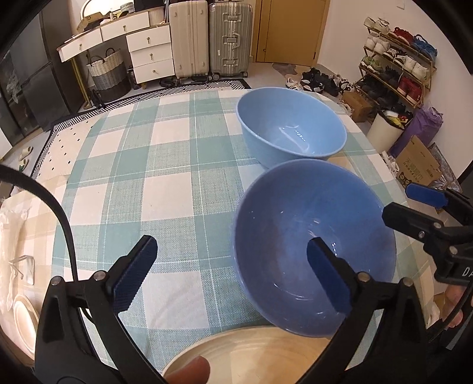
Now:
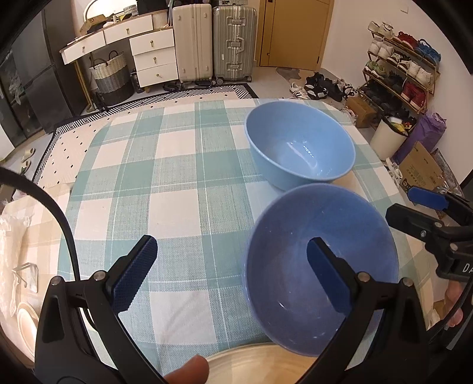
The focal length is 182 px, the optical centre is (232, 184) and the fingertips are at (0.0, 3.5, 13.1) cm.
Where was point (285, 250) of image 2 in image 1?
[278, 231]
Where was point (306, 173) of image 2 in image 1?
[297, 151]
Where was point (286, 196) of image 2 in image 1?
[275, 170]
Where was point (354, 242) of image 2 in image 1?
[350, 230]
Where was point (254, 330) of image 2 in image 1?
[248, 314]
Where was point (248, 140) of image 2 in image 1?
[240, 123]
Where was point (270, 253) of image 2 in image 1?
[263, 231]
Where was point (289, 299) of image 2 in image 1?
[284, 279]
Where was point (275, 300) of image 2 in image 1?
[269, 281]
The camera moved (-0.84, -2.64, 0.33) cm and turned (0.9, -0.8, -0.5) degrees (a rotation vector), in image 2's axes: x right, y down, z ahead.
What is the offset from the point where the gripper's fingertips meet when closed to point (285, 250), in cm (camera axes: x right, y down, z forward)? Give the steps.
In image 1: (278, 231)
Lens distortion: too large to triangulate
Depth ≈ 23.8 cm
Right of the camera ≈ 7.6 cm
Down from the camera ≈ 9.5 cm
From the fingertips = (right, down, depth) - fingertips = (7.6, 9.5, 23.8) - (0.0, 3.5, 13.1) = (7.6, 6.0, 10.7) cm
Between the fingers? no
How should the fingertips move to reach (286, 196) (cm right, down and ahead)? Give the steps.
In image 1: (275, 170)
Lens distortion: small
With the camera's turn undone = (275, 170) rotated by (-0.9, 0.8, 0.5) degrees = (278, 173)
Disparity in y = 173 - 196 = -23 px
Pixels from centre = 173 - 184 = -11 px
Depth = (focal length * move down - pixels from centre * move ahead) / disparity = (182 * (-2.64) - (-11) * 0.33) / (-23) = (-480.48 - (-3.63)) / (-23) = -476.85 / (-23) = 20.7 cm
Right of the camera ≈ 6.4 cm
Down from the camera ≈ 1.5 cm
From the fingertips = (right, down, depth) - fingertips = (6.4, 1.5, 20.7) - (0.0, 3.5, 13.1) = (6.4, -2.0, 7.6) cm
Between the fingers? no
